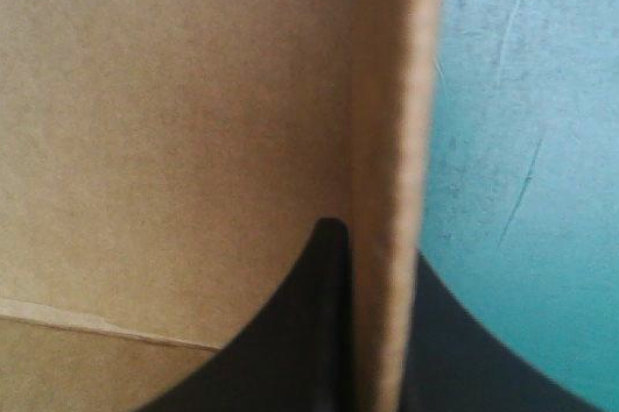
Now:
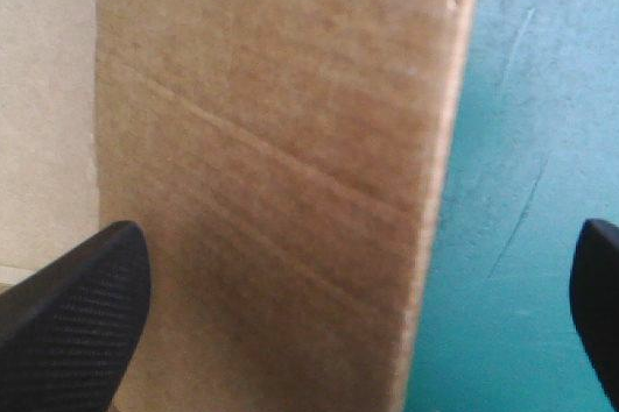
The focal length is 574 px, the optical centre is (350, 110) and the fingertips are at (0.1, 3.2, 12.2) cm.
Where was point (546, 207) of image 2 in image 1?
[547, 171]
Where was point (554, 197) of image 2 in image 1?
[554, 161]
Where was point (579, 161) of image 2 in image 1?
[574, 126]
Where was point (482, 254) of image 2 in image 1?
[492, 219]
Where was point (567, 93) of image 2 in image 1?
[557, 66]
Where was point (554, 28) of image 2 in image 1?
[541, 10]
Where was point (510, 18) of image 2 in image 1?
[501, 3]
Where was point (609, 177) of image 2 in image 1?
[601, 140]
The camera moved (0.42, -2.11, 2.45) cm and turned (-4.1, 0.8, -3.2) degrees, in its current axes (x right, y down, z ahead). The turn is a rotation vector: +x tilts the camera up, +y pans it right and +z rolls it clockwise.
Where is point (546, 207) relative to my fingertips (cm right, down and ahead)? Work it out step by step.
Match in image 1: (547, 171)
Lens distortion: small
Corrected for the turn = (547, 171) rotated by (4.1, -0.8, 3.2) degrees = (534, 140)
Shift in y = 140 − 207 = -67 px
Pixels from centre = 140 − 110 = 30 px
Depth = (focal length × move down − pixels from centre × move ahead) / shift = (574 × (-2.11) − 30 × 2.45) / (-67) = (-1211.14 − 73.5) / (-67) = -1284.64 / (-67) = 19.2 cm
Right of the camera = (x − centre x) × depth / focal length = (546 − 350) × 19.2 / 574 = 6.6 cm
Down from the camera = (y − centre y) × depth / focal length = (207 − 110) × 19.2 / 574 = 3.2 cm
From the fingertips = (right, down, depth) − fingertips = (6.6, 3.2, 19.2) − (0.1, 3.2, 12.2) = (6.5, 0.0, 7.0) cm
Between the fingers? no
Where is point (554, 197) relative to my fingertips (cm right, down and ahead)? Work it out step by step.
Match in image 1: (554, 161)
Lens distortion: small
Corrected for the turn = (554, 161) rotated by (4.1, -0.8, 3.2) degrees = (542, 131)
Shift in y = 131 − 197 = -66 px
Pixels from centre = 131 − 110 = 21 px
Depth = (focal length × move down − pixels from centre × move ahead) / shift = (574 × (-2.11) − 21 × 2.45) / (-66) = (-1211.14 − 51.45) / (-66) = -1262.59 / (-66) = 19.1 cm
Right of the camera = (x − centre x) × depth / focal length = (554 − 350) × 19.1 / 574 = 6.8 cm
Down from the camera = (y − centre y) × depth / focal length = (197 − 110) × 19.1 / 574 = 2.9 cm
From the fingertips = (right, down, depth) − fingertips = (6.8, 2.9, 19.1) − (0.1, 3.2, 12.2) = (6.7, -0.3, 6.9) cm
Between the fingers? no
